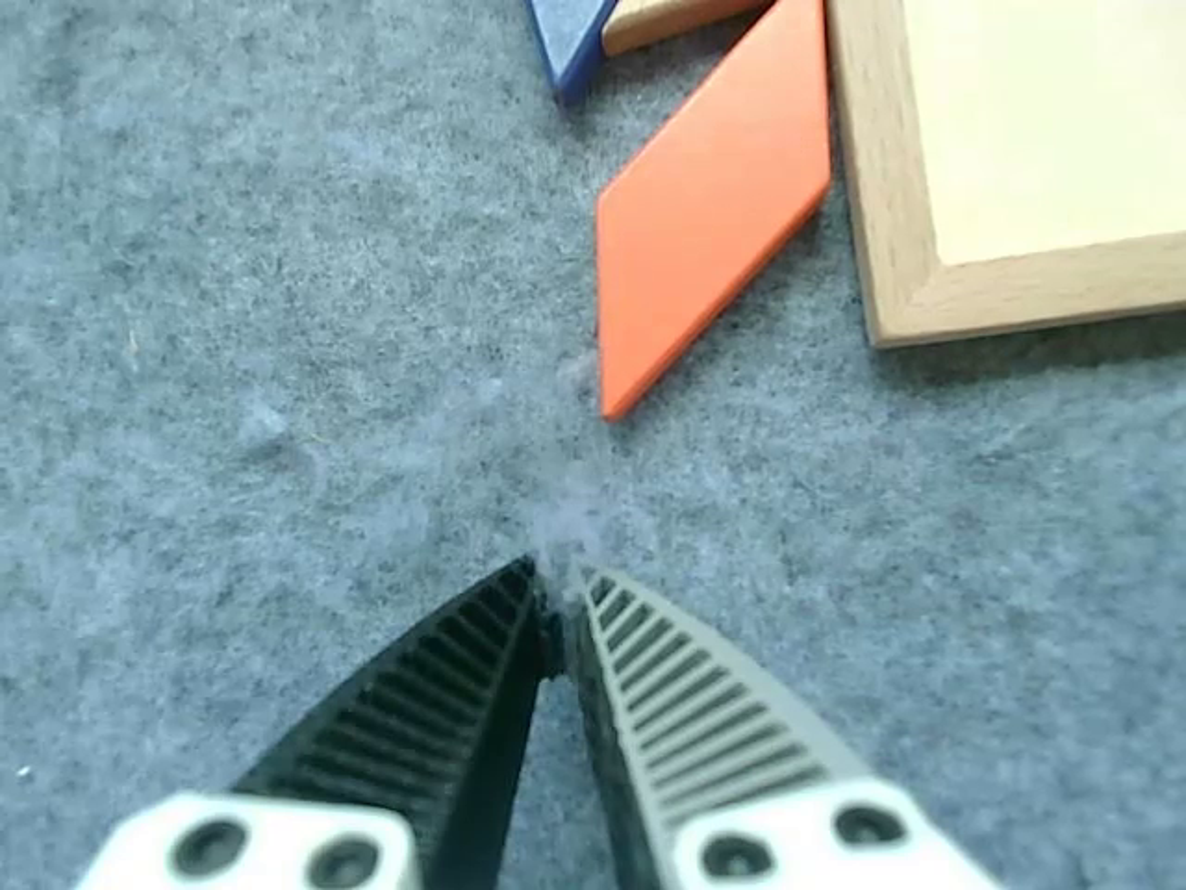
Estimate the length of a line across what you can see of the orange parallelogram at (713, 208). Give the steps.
Actual size: about 2.6 cm
Opposite edges: (645, 147), (769, 259)
Apparent size = sqrt((769 - 645)^2 + (259 - 147)^2) = 167 px
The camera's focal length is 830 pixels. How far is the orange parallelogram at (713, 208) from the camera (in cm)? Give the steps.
Distance = focal length * actual size / apparent size = 830 * 2.6 / 167 = 12.9 cm
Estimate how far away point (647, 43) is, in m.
0.137
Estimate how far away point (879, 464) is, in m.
0.130
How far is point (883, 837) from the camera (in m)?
0.072
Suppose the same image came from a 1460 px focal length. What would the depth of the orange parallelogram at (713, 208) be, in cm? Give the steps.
Distance = focal length * actual size / apparent size = 1460 * 2.6 / 167 = 22.7 cm
